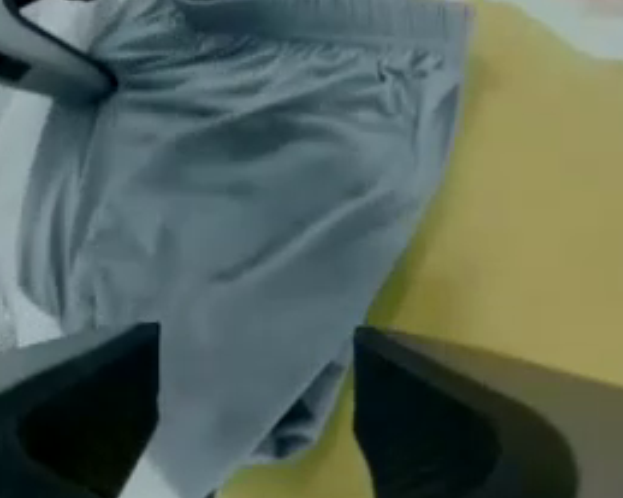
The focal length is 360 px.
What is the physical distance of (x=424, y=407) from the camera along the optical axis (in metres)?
0.078

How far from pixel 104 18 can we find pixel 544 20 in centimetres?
34.1

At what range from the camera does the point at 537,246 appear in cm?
14.8

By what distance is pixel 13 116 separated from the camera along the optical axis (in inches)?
9.17

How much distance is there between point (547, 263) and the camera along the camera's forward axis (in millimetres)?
146

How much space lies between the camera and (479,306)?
0.485ft

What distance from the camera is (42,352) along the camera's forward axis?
0.068 metres

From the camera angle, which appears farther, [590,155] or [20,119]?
[20,119]

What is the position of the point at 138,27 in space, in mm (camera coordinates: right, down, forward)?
(-111, -140, 187)

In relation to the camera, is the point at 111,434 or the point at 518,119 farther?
the point at 518,119

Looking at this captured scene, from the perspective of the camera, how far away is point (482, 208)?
0.505 feet

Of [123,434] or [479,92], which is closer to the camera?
[123,434]

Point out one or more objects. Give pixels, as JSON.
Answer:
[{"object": "shorts", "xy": [256, 138]}]

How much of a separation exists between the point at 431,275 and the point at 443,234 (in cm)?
1.8

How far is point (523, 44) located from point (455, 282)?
0.147 m

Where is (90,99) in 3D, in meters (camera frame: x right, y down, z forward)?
(-0.138, -0.088, 0.186)

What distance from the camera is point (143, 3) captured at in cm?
19.4

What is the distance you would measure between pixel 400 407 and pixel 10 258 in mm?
266
